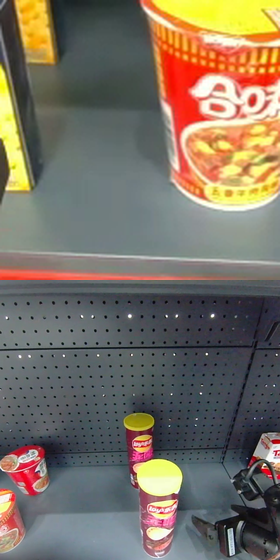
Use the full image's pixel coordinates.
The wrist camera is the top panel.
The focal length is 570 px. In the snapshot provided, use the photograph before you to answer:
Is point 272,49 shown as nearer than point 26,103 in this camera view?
Yes

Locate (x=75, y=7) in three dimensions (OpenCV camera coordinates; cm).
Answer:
(-5.1, -10.5, 46.9)

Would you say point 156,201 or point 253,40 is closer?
point 253,40

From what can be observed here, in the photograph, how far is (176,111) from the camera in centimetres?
25.5

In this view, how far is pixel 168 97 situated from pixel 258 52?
5.4cm

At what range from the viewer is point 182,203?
0.28 metres

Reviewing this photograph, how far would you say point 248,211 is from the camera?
0.28 metres

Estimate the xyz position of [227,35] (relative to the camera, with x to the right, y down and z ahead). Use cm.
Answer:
(3.3, -3.9, 21.6)

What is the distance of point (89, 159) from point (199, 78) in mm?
103

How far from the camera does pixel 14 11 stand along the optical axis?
26.2cm

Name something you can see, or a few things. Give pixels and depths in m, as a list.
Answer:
- noodle cup (244, 82): 0.227 m

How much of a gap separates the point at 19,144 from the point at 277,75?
0.419 ft

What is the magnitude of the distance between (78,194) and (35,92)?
10.4cm

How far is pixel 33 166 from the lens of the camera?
0.29 metres

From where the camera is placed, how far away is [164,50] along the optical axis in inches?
9.38

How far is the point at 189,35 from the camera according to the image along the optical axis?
0.22 metres

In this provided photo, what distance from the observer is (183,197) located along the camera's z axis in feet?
0.94
